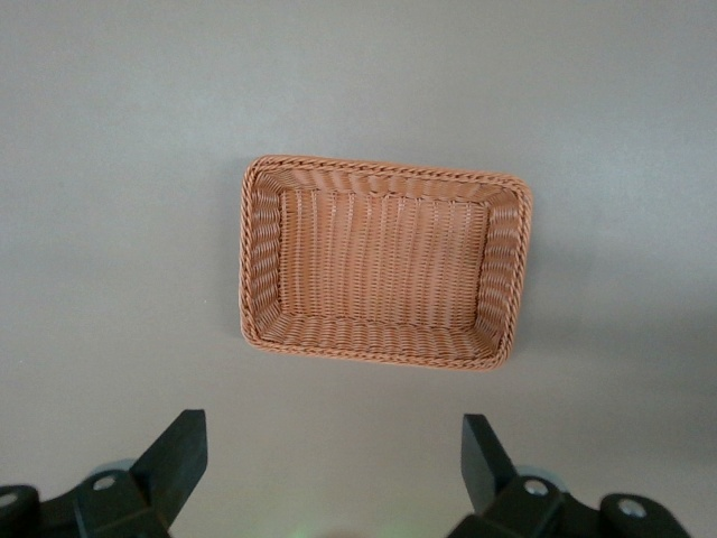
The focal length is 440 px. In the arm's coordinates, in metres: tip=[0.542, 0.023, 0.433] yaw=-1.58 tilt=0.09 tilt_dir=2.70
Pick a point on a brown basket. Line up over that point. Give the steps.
Brown basket: at (382, 262)
Spot straight below the gripper: (366, 267)
Offset right in the image ≈ 0.023 m
Offset up in the image ≈ 0.006 m
Image right, in the arm's axes = (cos(yaw), sin(yaw)) = (cos(-1.58), sin(-1.58)) = (-0.009, -1.000)
Image up, in the arm's axes = (-sin(yaw), cos(yaw)) = (1.000, -0.009)
Move = offset right × image right + offset up × image up = 0.023 × (-0.009, -1.000) + 0.006 × (1.000, -0.009) = (0.006, -0.023) m
Target = tip + move = (0.542, 0.023) + (0.006, -0.023) = (0.548, 0.000) m
Length of the move = √(0.006² + (-0.023)²) = 0.024 m
Lined up already (within 0.02 m)? 0.024 ≥ 0.02, so no
